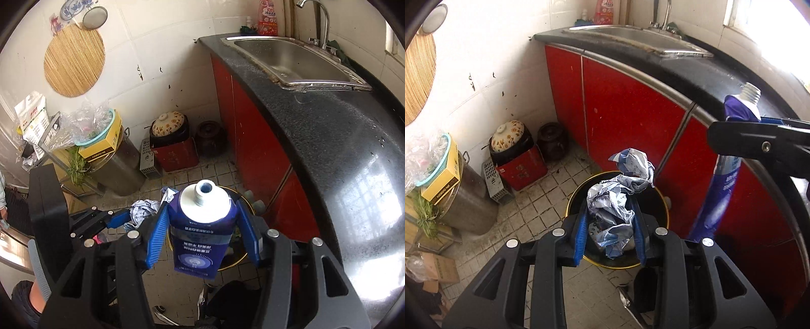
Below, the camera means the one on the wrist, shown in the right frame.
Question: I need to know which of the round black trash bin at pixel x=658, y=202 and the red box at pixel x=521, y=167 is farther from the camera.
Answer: red box

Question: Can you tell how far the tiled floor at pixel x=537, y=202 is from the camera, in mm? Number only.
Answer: 855

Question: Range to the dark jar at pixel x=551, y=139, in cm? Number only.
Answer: 86.7

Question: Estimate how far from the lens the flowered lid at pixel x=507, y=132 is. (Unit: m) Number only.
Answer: 0.686

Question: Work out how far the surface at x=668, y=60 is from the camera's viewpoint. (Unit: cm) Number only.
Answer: 24.0

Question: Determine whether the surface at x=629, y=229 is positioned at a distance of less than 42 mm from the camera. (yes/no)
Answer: No

